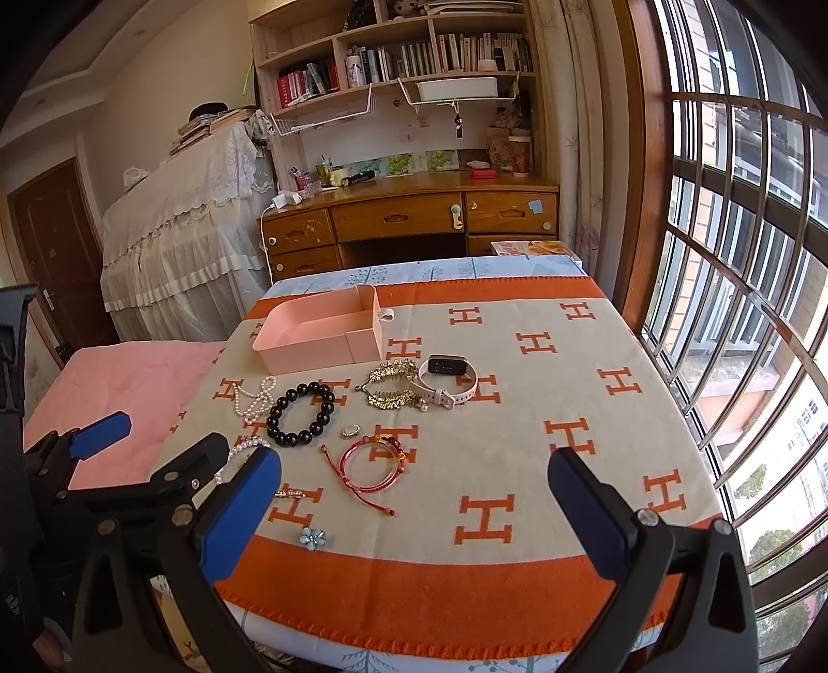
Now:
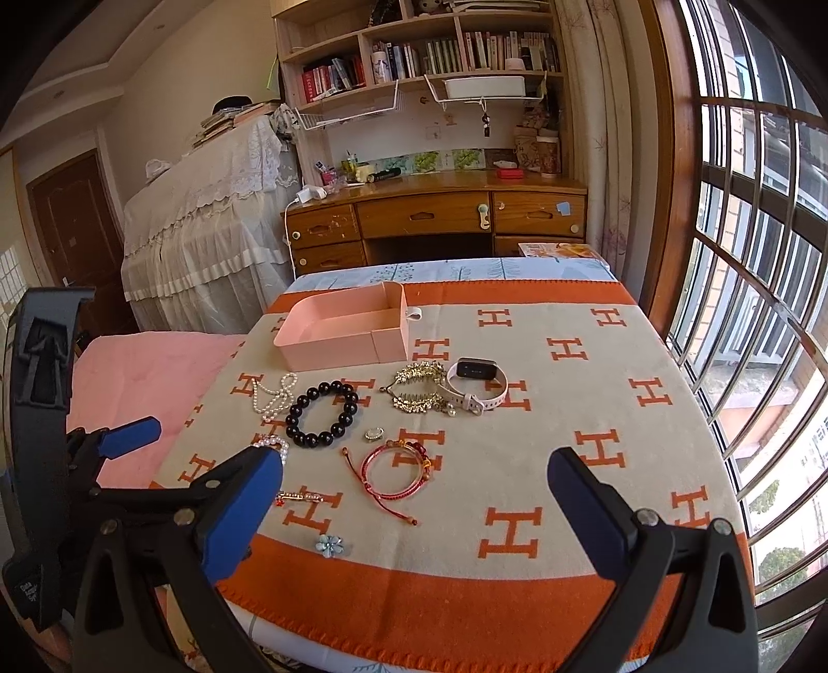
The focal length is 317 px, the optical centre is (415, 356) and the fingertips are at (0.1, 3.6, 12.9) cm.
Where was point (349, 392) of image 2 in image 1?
[325, 392]
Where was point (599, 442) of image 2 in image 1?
[568, 431]
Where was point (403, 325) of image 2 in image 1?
[376, 326]
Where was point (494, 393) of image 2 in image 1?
[464, 387]
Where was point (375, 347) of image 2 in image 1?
[350, 348]
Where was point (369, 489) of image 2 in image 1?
[348, 483]
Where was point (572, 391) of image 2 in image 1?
[542, 384]
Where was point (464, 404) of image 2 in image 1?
[436, 399]
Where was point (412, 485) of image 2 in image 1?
[388, 477]
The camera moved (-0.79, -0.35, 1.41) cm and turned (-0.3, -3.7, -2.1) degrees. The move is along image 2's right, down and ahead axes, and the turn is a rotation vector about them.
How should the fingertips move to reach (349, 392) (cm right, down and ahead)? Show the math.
Same point in image 1: (325, 392)
Lens distortion: small
Without the rotation = (325, 392) rotated by (0.3, 3.7, 2.1) degrees = (346, 387)
Disparity in y = 387 - 392 = -5 px, too small to triangulate
Depth by eye ≈ 35.5 cm
Right of the camera ≈ -7.6 cm
Down from the camera ≈ 4.0 cm
From the fingertips = (right, down, depth) - fingertips = (-7.6, 4.0, 35.5) - (0.1, 3.6, 12.9) = (-7.7, 0.4, 22.6) cm
Between the fingers? no
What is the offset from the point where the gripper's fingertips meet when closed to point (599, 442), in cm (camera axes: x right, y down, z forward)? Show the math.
Same point in image 1: (568, 431)
Lens distortion: too large to triangulate
Depth by eye ≈ 25.7 cm
Right of the camera ≈ 17.5 cm
Down from the camera ≈ 8.2 cm
From the fingertips = (right, down, depth) - fingertips = (17.5, 8.2, 25.7) - (0.1, 3.6, 12.9) = (17.4, 4.6, 12.8) cm
Between the fingers? no
